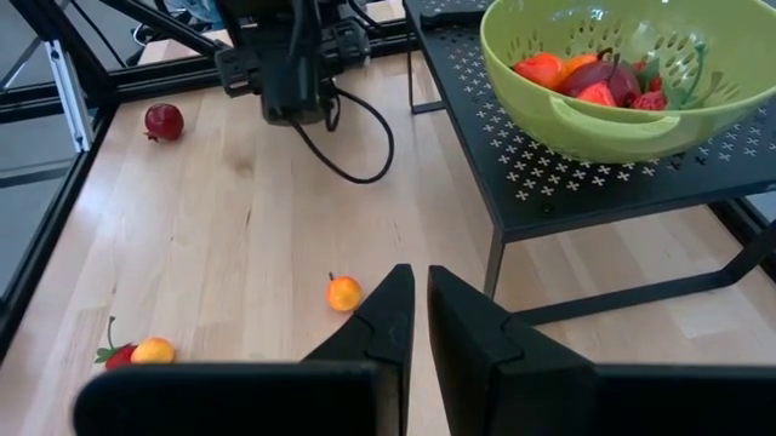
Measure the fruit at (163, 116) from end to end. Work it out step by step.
Real size ~ 4.9 cm
Edge pixels: (163, 103), (165, 139)
Size in the image = sqrt((165 - 163)**2 + (139 - 103)**2) = 36 px
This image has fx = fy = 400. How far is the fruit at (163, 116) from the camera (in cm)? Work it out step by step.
Depth = focal length * real size / size in the image = 400 * 4.9 / 36 = 54.4 cm
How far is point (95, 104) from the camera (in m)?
0.609
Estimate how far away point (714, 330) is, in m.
0.324
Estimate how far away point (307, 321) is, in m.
0.366
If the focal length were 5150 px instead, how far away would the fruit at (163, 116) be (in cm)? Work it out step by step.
Depth = focal length * real size / size in the image = 5150 * 4.9 / 36 = 701.0 cm
